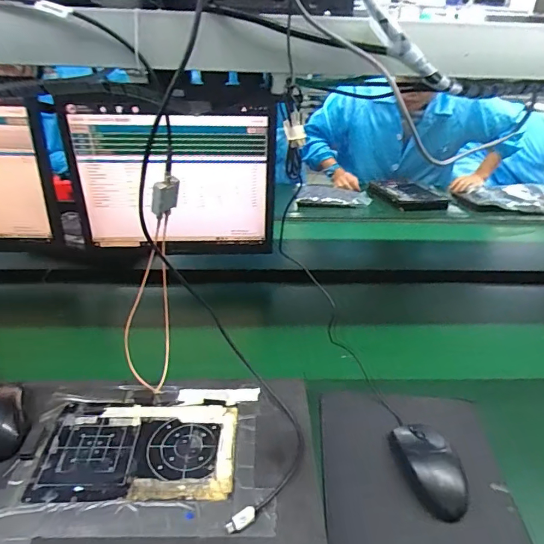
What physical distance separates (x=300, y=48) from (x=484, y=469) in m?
0.492

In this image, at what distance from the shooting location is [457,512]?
0.457 m

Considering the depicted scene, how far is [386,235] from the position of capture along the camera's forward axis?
111.7 cm

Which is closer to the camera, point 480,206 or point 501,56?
point 501,56

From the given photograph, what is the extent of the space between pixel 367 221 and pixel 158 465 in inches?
34.56

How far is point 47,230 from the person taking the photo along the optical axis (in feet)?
2.584

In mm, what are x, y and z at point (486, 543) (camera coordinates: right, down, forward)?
(214, 269, 434)

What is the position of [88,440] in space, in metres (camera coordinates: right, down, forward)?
(-0.205, 0.188, 0.487)

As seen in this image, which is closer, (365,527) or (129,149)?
(365,527)

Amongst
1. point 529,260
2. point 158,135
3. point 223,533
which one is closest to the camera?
point 223,533

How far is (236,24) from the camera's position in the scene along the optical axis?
375mm

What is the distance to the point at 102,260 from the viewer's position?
84.6 cm

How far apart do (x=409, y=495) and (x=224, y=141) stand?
0.578m

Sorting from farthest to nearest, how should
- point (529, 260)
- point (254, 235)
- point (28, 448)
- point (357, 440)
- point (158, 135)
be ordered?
point (529, 260) → point (254, 235) → point (158, 135) → point (357, 440) → point (28, 448)

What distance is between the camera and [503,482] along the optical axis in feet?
1.613

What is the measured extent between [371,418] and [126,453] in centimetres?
29.4

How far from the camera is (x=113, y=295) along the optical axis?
0.824 meters

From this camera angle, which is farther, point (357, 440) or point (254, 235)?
point (254, 235)

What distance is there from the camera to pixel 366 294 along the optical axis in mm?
908

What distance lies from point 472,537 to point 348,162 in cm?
128.9

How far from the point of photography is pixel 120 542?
400mm

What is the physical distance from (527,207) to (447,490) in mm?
1016

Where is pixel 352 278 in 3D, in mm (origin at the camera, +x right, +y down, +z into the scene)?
(166, 13, 899)
